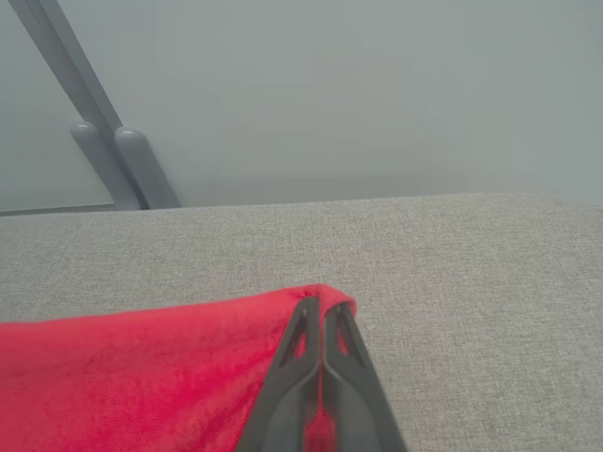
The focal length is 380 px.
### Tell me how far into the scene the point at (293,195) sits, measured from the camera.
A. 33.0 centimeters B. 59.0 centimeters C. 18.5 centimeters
B

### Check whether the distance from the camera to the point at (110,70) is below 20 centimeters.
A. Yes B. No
B

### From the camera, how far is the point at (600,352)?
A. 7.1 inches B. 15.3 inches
A

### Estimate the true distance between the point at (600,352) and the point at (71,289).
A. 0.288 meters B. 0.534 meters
A

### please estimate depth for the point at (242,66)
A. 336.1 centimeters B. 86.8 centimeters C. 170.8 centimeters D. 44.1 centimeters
D

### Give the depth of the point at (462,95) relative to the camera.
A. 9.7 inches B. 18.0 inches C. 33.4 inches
B

